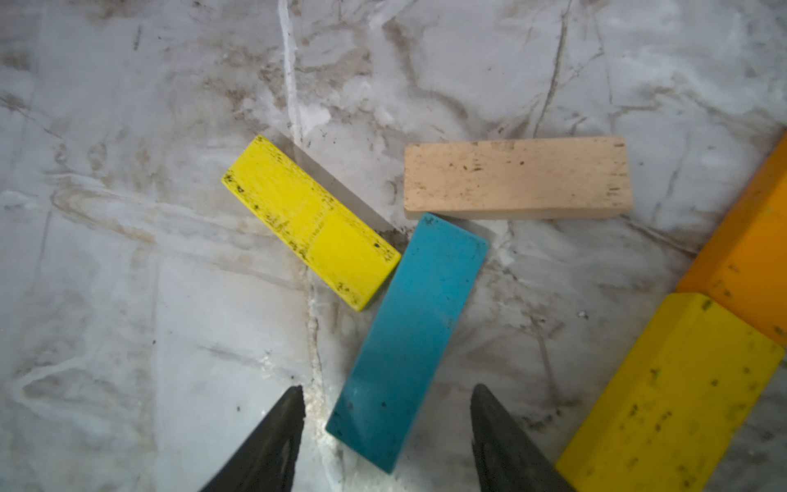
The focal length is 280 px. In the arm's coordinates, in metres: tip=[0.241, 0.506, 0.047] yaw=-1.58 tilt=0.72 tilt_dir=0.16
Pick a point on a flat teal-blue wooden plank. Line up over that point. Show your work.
Flat teal-blue wooden plank: at (411, 324)
Spot straight below the gripper: (393, 393)
Gap right in the picture: about 0.007 m
Gap up in the picture: about 0.024 m
Picture right, in the arm's axes = (cos(yaw), sin(yaw)) = (cos(-1.58), sin(-1.58)) = (-0.009, -1.000)
Picture up, in the arm's axes = (-sin(yaw), cos(yaw)) = (1.000, -0.009)
Move = gap right * picture right + gap up * picture up = 0.007 * (-0.009, -1.000) + 0.024 * (1.000, -0.009) = (0.024, -0.007) m
New position = tip + move = (0.241, 0.506) + (0.024, -0.007) = (0.265, 0.499) m
Length of the move = sqrt(0.024^2 + (-0.007)^2) = 0.025 m
Lined up to begin with (within 0.02 m)? 0.025 >= 0.02, so no
